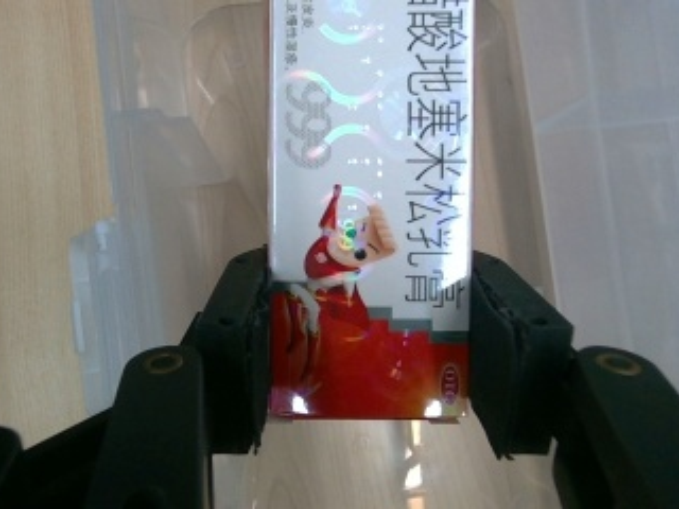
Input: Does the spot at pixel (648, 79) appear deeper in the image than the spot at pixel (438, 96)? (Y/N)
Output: Y.
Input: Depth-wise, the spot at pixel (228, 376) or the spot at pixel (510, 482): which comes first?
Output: spot at pixel (228, 376)
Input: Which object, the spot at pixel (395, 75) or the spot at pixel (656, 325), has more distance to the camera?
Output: spot at pixel (656, 325)
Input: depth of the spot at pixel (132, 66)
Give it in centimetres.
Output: 23.1
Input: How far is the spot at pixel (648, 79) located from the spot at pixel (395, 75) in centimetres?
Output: 24.4
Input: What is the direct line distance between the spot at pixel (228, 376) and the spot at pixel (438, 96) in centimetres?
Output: 6.5
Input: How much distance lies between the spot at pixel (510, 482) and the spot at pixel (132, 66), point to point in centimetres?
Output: 29.1
